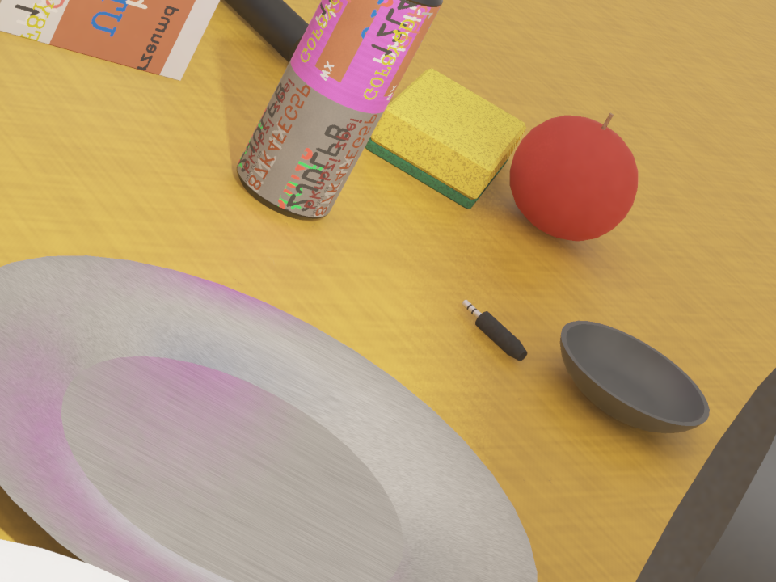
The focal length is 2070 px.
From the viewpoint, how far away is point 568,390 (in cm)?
102.4

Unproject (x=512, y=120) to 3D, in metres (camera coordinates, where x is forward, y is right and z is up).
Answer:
(1.247, 0.075, 0.103)

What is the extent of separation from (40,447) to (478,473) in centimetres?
21.0

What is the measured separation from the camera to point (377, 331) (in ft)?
3.202

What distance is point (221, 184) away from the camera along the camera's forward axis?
1.034 metres

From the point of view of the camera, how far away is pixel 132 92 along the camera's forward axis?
3.541 feet

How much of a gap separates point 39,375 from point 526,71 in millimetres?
729

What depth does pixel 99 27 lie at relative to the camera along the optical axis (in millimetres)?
1085

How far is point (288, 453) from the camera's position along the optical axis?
32.70 inches

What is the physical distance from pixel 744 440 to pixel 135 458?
0.285 m

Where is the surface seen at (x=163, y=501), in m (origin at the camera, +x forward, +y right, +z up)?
(0.758, -0.082, -0.077)

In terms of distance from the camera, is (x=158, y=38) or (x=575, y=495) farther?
(x=158, y=38)

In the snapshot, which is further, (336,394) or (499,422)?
(499,422)

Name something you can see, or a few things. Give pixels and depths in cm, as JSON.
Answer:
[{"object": "plug", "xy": [497, 332], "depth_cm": 102.5}, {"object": "plate", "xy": [228, 440], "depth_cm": 81.7}]

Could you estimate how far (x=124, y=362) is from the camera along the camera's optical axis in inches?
32.68

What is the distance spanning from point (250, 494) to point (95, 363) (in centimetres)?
8.5

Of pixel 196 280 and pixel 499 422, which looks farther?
pixel 499 422

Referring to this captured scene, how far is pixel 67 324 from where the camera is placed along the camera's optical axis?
0.821 meters
